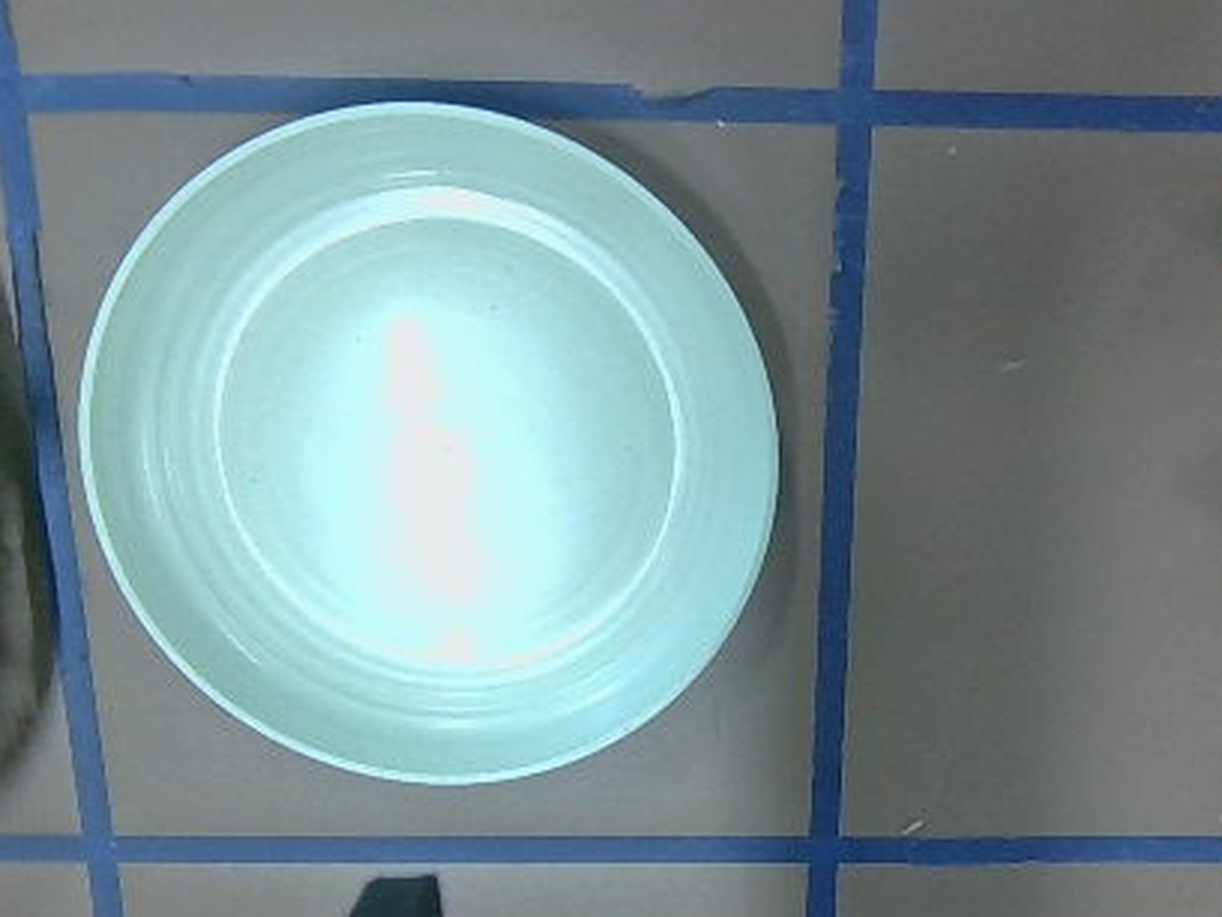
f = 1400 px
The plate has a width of 20 centimetres.
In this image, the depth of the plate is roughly 41 centimetres.
